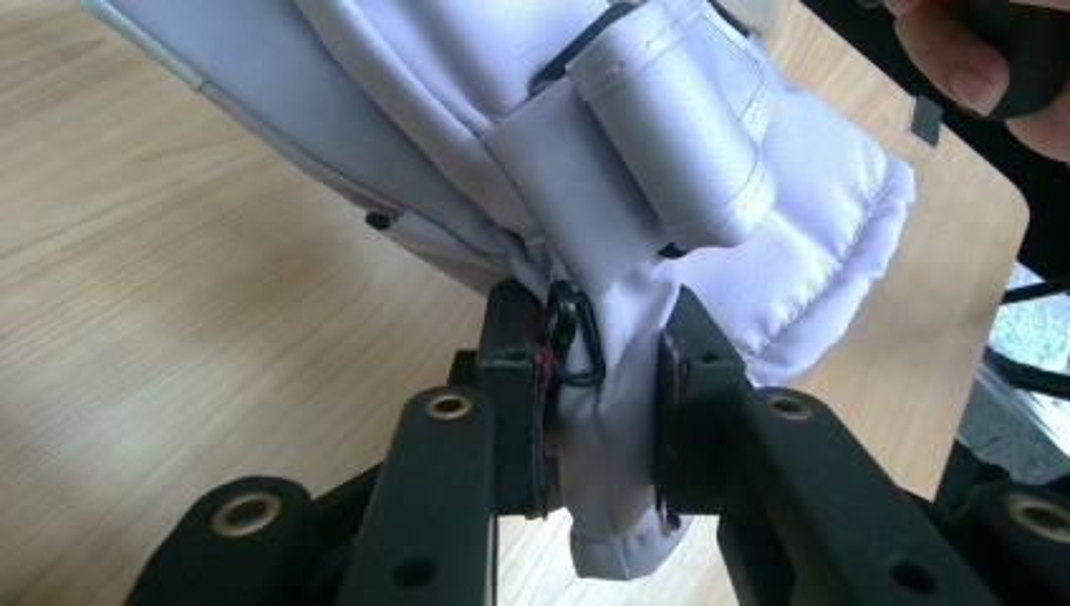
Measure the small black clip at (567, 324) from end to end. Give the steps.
Physical span: about 1.6 cm
Edge pixels: (557, 284), (582, 384)
Span in pixels = sqrt((582 - 557)^2 + (384 - 284)^2) = 103 px
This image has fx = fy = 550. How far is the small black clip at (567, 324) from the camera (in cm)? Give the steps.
Depth = focal length * physical span / span in pixels = 550 * 1.6 / 103 = 8.5 cm
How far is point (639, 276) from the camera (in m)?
0.089
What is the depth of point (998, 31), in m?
0.147
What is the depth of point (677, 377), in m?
0.078
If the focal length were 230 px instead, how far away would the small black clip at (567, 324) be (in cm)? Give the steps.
Depth = focal length * physical span / span in pixels = 230 * 1.6 / 103 = 3.6 cm
